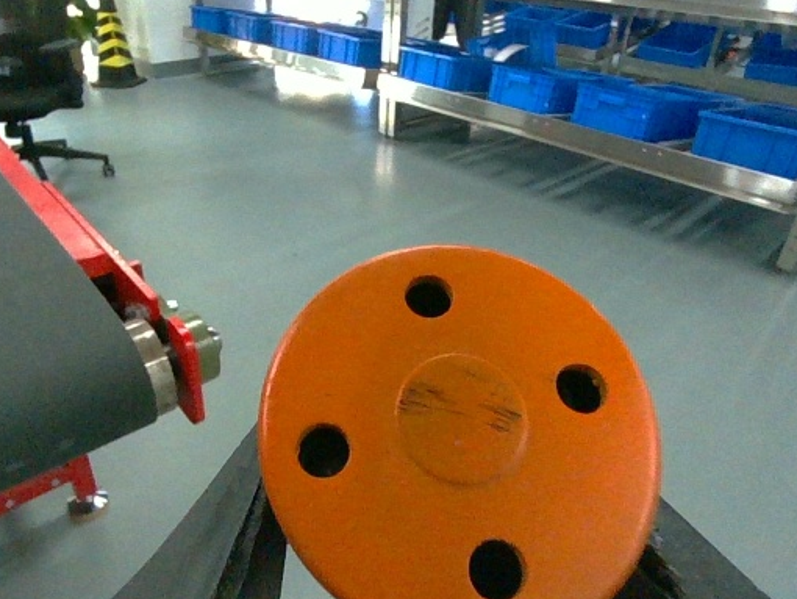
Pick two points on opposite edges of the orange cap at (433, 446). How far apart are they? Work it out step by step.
Actual size ≈ 4.3 cm
Edges: (260, 446), (658, 446)
Apparent size = 658 - 260 = 398 px
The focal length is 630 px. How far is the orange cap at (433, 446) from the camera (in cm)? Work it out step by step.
Depth = focal length × actual size / apparent size = 630 × 4.3 / 398 = 6.8 cm
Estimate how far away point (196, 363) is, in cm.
49.3
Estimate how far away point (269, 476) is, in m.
0.067
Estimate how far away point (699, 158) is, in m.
2.214
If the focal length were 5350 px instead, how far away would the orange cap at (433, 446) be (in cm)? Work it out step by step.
Depth = focal length × actual size / apparent size = 5350 × 4.3 / 398 = 57.8 cm
